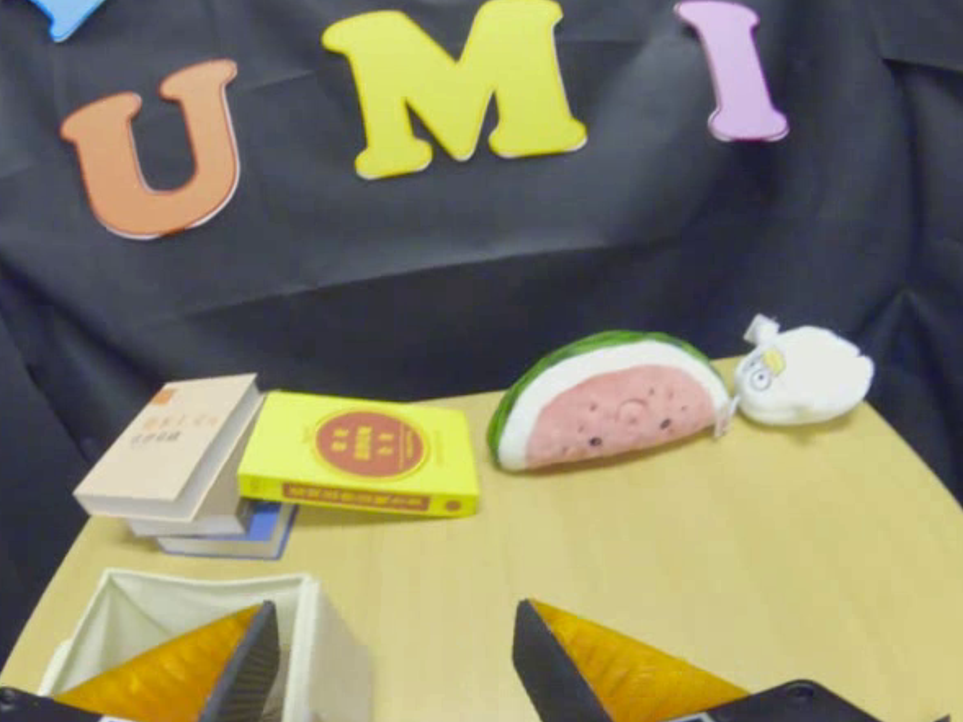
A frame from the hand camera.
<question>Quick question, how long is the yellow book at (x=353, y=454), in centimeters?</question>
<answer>about 26.7 cm</answer>
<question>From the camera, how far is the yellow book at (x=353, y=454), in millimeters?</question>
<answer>about 601 mm</answer>
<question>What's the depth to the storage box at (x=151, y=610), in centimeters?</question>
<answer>about 38.2 cm</answer>
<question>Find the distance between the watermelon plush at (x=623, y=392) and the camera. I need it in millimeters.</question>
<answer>about 569 mm</answer>
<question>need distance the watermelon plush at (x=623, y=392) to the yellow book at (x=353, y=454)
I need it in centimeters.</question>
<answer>about 32.1 cm</answer>
